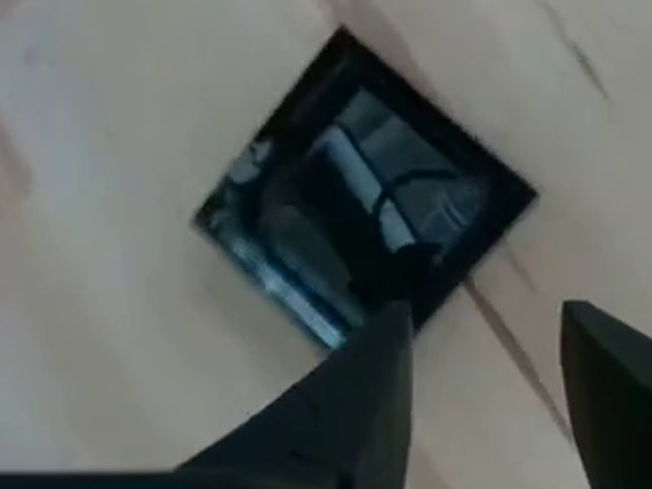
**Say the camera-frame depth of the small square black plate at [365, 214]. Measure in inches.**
6.7 in

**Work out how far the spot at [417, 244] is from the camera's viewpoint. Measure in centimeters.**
16.4 cm

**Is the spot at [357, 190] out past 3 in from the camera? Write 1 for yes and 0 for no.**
1

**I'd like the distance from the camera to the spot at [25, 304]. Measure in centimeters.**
21.4 cm

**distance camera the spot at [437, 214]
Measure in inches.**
6.4 in

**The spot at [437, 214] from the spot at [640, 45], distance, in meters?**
0.064 m

